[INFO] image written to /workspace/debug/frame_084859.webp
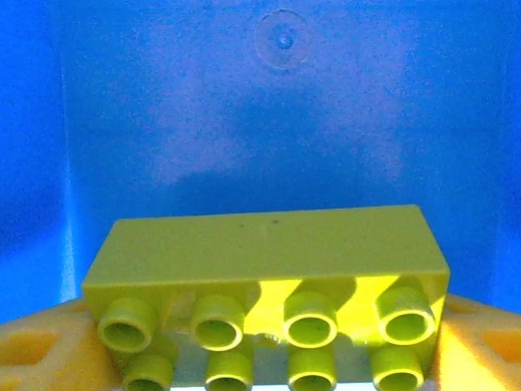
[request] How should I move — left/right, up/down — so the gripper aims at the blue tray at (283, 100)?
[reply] Right: 0.4 centimeters; up: 3.9 centimeters
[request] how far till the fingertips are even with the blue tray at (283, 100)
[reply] About 4.0 centimeters
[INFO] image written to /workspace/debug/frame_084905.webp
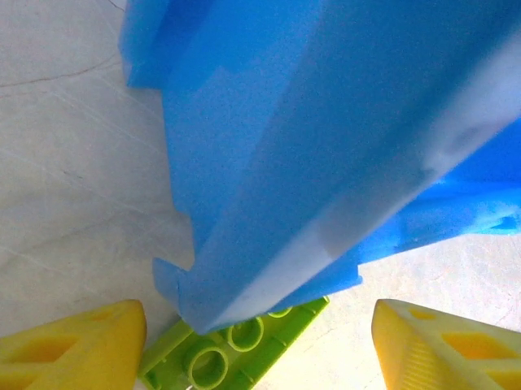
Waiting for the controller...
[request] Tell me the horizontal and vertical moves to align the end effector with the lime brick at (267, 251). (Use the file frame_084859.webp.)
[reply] Left: 0.1 centimeters; up: 2.4 centimeters
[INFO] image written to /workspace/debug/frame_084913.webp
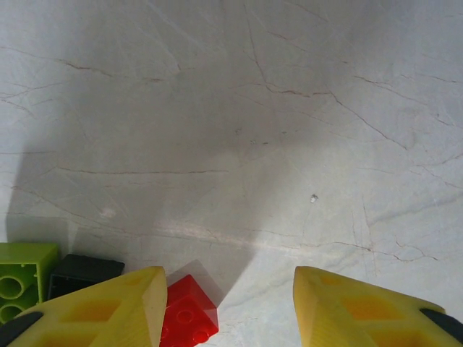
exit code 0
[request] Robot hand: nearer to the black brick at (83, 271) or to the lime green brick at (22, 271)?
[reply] The black brick
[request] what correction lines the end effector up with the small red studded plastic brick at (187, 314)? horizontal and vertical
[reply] Left: 2.3 centimeters; down: 6.9 centimeters
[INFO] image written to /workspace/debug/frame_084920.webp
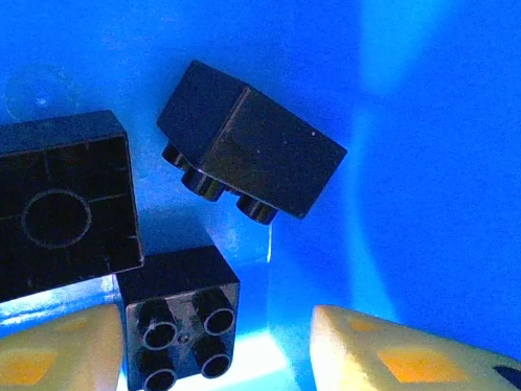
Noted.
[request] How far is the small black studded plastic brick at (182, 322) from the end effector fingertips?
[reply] About 1.8 centimeters
